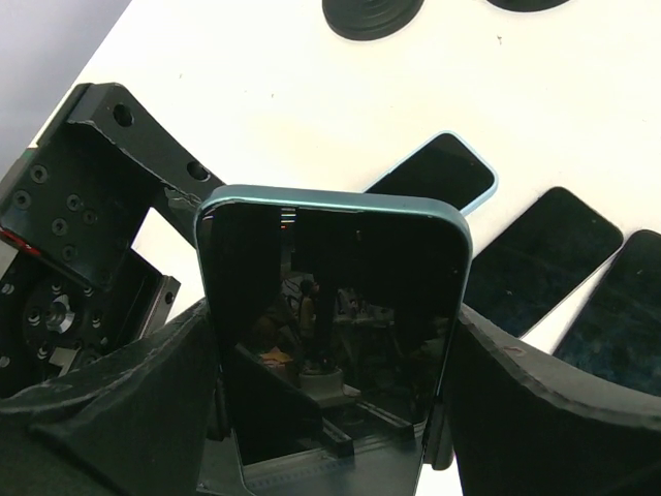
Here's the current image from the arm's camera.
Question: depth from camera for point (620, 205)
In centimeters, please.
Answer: 34.9

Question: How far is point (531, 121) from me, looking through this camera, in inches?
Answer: 15.5

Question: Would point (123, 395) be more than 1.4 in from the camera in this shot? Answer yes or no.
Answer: yes

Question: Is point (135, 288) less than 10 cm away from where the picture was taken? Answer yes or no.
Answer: no

